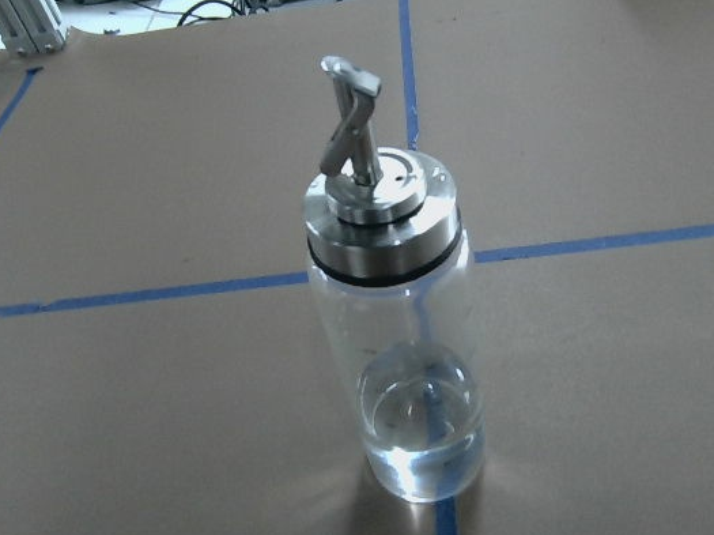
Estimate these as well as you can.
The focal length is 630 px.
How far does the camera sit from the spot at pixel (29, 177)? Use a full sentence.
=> The estimated depth of the spot at pixel (29, 177) from the camera is 55.3 centimeters.
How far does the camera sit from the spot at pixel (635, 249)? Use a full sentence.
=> The estimated depth of the spot at pixel (635, 249) from the camera is 38.6 centimeters.
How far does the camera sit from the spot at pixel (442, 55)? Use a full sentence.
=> The estimated depth of the spot at pixel (442, 55) from the camera is 58.5 centimeters.
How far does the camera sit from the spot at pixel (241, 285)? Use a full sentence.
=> The estimated depth of the spot at pixel (241, 285) from the camera is 42.1 centimeters.
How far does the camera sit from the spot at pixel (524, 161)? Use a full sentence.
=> The estimated depth of the spot at pixel (524, 161) from the camera is 46.2 centimeters.
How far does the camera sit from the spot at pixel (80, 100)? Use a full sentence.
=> The estimated depth of the spot at pixel (80, 100) from the camera is 63.3 centimeters.
